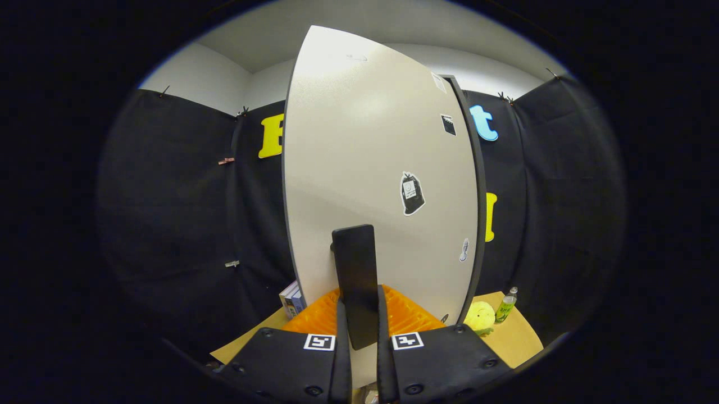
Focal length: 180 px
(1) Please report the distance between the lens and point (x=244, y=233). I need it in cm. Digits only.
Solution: 95.3
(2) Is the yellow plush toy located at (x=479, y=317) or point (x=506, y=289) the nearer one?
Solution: yellow plush toy located at (x=479, y=317)
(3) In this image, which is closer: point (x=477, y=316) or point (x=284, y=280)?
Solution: point (x=477, y=316)
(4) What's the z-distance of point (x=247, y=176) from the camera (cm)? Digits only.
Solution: 95.3
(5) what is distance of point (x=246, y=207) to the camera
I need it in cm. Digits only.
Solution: 96.1
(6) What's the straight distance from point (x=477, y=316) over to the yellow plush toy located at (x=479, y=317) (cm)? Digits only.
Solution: 1.1
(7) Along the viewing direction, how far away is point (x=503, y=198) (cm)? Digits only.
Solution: 86.1
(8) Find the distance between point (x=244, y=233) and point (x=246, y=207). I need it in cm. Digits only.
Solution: 18.3
